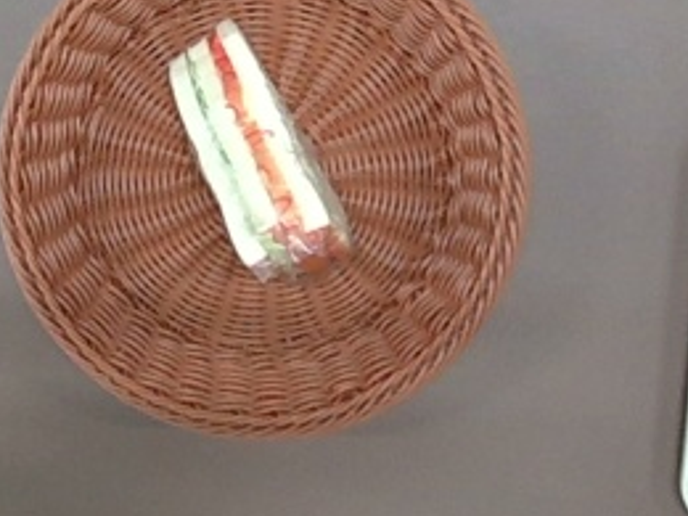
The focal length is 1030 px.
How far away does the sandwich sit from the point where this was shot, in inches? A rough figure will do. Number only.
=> 20
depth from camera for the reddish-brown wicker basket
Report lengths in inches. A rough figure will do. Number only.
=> 24
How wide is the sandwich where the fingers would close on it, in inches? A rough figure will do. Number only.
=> 2
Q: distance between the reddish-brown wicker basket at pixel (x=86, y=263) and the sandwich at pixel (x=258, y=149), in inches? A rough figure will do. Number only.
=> 6
